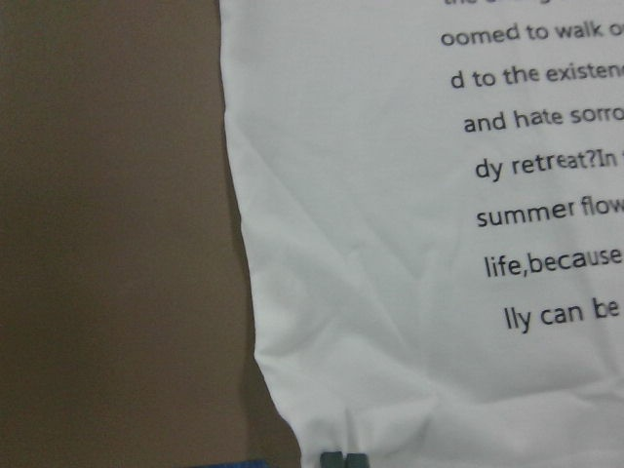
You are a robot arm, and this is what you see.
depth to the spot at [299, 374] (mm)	183
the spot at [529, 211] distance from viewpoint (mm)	205
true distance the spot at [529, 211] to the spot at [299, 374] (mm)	126
